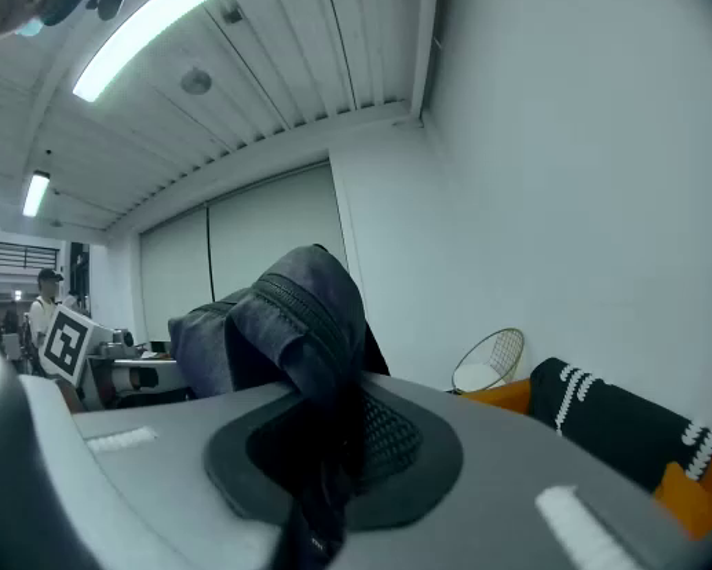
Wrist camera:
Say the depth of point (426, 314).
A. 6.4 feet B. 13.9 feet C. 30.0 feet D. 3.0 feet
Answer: A
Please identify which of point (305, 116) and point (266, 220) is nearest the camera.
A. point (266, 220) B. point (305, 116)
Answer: B
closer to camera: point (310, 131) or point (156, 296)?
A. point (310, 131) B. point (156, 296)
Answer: A
